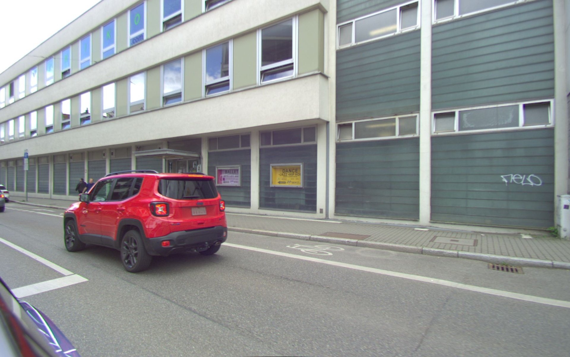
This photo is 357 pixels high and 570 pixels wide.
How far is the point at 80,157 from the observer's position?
2365 centimetres

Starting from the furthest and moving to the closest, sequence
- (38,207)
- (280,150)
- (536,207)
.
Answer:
(38,207) > (280,150) > (536,207)

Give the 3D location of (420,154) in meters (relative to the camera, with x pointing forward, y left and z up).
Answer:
(9.47, -4.47, 0.70)

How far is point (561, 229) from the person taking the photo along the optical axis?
7345 millimetres

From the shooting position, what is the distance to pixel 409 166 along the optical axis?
9.70 m

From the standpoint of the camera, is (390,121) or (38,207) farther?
(38,207)

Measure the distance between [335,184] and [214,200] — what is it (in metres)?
6.97

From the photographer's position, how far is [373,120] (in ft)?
36.0

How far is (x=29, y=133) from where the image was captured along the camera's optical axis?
2805 cm

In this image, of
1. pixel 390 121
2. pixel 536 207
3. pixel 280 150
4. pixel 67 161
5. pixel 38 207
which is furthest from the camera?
pixel 67 161

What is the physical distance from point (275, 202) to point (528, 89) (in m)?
9.08

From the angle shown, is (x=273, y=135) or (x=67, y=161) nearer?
(x=273, y=135)

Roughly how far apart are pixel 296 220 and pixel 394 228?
11.6ft

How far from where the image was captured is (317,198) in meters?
11.5

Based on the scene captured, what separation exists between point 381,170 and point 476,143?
2851mm

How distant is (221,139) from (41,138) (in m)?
21.1

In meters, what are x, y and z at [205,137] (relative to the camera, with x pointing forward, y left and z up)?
(15.18, 3.85, 2.00)

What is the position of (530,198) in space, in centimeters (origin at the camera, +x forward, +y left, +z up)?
(807, -680, -56)

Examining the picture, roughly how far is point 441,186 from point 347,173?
3.08m

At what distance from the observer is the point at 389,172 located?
397 inches

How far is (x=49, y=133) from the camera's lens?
2633 cm

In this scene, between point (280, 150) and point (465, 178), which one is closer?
point (465, 178)

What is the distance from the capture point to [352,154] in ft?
35.1
